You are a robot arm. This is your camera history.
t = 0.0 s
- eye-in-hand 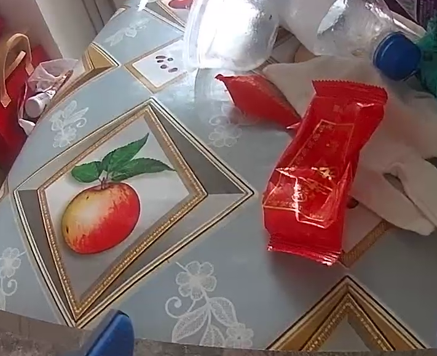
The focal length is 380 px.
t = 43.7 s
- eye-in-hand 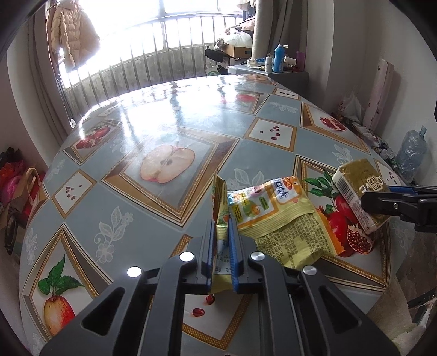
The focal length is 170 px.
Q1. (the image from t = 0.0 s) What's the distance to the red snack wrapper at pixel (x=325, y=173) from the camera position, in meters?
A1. About 0.203 m from the camera.

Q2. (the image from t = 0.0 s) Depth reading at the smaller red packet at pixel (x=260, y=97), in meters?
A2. Depth: 0.262 m.

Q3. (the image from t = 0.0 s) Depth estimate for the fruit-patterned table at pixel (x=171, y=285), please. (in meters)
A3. I'd estimate 0.194 m.

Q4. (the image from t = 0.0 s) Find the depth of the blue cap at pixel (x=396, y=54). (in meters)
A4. About 0.228 m from the camera.

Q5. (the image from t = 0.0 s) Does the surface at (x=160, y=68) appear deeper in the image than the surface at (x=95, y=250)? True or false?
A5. True

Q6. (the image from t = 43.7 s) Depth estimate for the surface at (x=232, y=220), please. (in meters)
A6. It's about 0.112 m away.

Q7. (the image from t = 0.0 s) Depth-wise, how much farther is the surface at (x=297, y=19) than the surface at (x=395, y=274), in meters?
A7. Just about 0.090 m.

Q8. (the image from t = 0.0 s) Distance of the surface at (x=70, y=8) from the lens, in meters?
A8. It's 1.206 m away.

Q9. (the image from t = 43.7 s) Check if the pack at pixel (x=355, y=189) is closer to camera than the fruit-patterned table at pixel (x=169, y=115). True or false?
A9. True

